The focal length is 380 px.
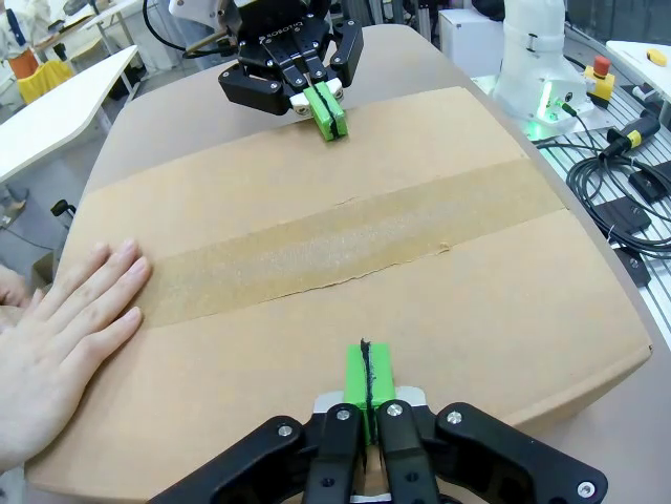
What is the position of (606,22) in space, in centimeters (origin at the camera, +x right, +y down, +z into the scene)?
(226.8, -191.6, 209.8)

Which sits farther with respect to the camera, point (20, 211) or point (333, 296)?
point (20, 211)

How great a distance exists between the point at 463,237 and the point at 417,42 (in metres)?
0.522

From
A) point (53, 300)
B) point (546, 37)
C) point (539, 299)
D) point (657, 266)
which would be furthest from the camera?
point (546, 37)

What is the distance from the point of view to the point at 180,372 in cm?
17.6

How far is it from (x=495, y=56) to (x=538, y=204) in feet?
6.239

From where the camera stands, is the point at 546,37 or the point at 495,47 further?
the point at 495,47

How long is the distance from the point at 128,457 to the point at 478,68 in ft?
6.791

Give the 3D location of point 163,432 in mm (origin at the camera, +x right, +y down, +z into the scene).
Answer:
(-82, 86, 158)

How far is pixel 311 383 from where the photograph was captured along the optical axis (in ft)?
0.532

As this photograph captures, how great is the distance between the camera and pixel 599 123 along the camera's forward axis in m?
0.578

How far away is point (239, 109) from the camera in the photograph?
0.530 m

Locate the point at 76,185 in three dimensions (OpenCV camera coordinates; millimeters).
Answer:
(-1826, -495, 2249)

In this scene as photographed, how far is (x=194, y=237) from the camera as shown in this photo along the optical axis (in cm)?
22.9

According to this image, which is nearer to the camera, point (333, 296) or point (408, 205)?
point (333, 296)

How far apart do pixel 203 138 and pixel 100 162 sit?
0.203m

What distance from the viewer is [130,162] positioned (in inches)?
19.93

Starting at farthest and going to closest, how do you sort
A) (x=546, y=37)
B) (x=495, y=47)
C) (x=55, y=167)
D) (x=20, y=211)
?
1. (x=55, y=167)
2. (x=20, y=211)
3. (x=495, y=47)
4. (x=546, y=37)

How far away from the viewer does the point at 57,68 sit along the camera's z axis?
7.368 ft

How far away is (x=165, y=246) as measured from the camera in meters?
0.230

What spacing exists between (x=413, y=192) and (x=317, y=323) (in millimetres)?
97

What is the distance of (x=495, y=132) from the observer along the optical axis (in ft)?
0.784

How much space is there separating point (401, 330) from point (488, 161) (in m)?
0.128
